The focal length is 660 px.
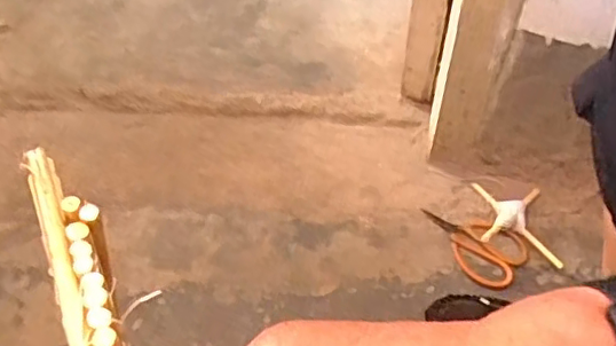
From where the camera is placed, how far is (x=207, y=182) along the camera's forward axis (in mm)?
796

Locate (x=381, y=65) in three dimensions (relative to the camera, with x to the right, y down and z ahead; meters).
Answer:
(0.099, -0.143, 0.878)

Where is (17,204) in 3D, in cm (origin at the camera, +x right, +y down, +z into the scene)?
(-34.9, 3.8, 78.8)

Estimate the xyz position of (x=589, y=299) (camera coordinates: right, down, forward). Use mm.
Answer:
(101, 46, 237)

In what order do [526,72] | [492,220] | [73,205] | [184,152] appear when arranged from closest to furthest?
[73,205] < [526,72] < [492,220] < [184,152]

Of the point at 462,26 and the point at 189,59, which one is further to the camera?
the point at 189,59

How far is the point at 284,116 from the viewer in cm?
85.1

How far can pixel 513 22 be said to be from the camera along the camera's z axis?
0.618 metres

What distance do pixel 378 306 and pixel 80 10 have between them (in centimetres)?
63.7

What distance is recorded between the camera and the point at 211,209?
786 millimetres

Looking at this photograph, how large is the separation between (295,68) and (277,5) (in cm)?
13.9

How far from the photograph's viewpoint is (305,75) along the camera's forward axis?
0.886m

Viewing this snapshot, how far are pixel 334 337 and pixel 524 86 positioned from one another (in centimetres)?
52.0

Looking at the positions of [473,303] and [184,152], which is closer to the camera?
[473,303]

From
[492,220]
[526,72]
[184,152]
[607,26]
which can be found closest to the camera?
[607,26]

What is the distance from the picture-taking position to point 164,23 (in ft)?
3.115

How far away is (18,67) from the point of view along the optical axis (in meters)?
0.925

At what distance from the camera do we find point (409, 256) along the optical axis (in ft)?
2.404

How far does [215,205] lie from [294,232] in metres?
0.103

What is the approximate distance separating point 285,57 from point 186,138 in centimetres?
18.3

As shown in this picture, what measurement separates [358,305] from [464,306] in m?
0.116

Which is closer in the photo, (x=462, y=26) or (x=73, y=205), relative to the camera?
(x=73, y=205)

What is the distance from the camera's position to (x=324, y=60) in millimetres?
917
